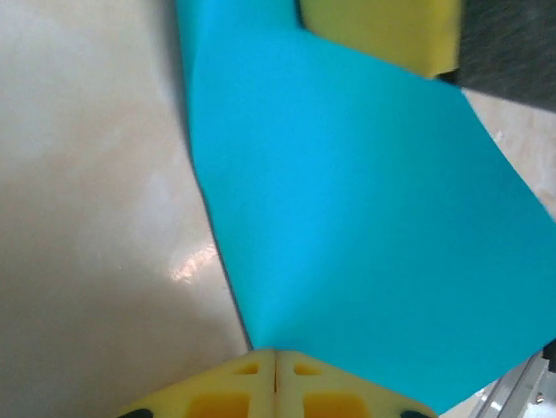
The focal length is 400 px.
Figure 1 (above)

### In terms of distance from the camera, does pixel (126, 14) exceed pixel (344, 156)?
no

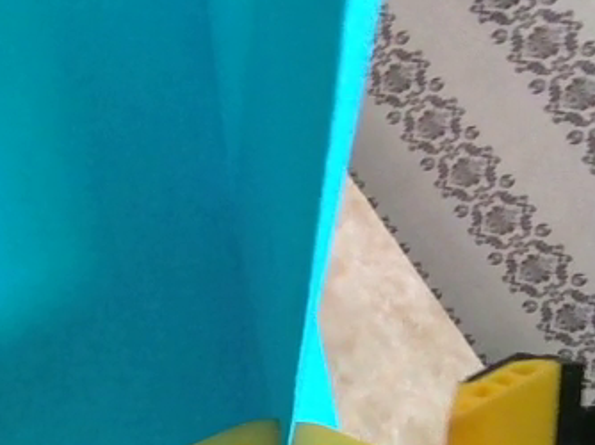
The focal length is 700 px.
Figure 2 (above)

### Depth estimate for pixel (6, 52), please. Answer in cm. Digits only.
13.1

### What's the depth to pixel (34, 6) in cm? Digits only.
13.4

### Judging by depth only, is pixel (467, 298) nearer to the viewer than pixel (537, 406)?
no

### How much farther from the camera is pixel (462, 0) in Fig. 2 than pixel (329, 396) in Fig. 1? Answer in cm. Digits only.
60.8

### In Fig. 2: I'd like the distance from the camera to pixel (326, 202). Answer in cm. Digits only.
6.7

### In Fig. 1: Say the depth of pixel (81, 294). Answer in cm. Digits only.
7.0

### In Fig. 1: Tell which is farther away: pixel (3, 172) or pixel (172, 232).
pixel (172, 232)

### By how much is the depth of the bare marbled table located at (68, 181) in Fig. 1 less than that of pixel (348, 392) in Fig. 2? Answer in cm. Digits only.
43.1

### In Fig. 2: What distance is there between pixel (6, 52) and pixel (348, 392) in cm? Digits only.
40.7

